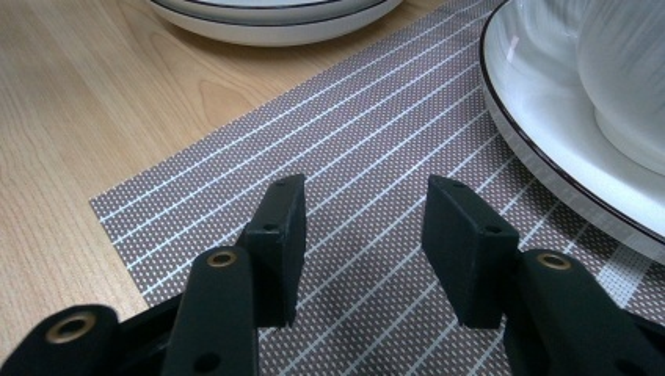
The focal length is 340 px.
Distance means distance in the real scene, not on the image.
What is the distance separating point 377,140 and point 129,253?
11.1cm

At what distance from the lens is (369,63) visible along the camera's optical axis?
0.190 metres

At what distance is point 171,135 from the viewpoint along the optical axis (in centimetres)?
15.8

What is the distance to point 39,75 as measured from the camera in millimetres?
183

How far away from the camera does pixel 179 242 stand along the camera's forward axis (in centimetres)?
12.8

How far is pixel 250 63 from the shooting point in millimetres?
189

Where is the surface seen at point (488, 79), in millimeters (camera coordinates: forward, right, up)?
(133, 61, 43)

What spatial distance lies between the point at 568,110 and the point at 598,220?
73 mm

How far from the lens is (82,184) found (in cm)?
14.3

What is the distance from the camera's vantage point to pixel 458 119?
16.5cm

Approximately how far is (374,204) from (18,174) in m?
0.153

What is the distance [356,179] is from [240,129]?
2.39 inches

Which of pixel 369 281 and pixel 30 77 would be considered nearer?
pixel 369 281

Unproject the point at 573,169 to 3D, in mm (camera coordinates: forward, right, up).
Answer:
(137, 98, 7)

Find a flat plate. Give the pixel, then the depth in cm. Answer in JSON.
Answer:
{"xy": [275, 19], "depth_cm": 15.5}

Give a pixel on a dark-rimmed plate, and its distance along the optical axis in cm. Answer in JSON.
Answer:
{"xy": [541, 133], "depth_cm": 14.8}

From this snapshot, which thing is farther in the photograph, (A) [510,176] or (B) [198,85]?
(B) [198,85]

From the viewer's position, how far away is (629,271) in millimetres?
123

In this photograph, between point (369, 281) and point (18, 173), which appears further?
point (18, 173)
